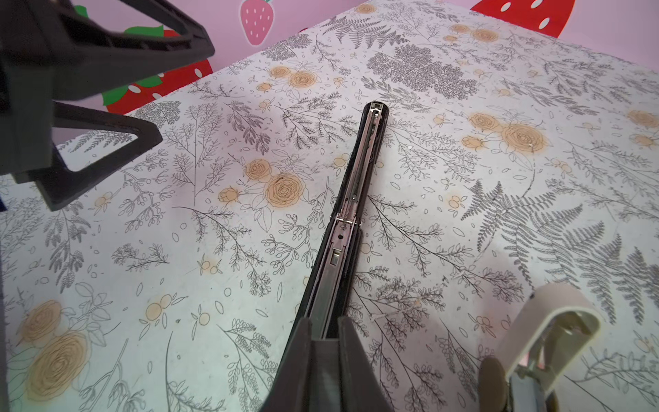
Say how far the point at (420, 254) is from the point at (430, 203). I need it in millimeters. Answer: Straight line: 50 mm.
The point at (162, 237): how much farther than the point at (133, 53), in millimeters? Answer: That's about 127 mm.
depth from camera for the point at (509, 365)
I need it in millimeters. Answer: Roughly 128 mm.
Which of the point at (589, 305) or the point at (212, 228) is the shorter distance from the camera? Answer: Looks like the point at (589, 305).
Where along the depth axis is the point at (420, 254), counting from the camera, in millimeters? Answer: Roughly 192 mm from the viewpoint.
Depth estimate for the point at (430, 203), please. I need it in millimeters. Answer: Maybe 217 mm.
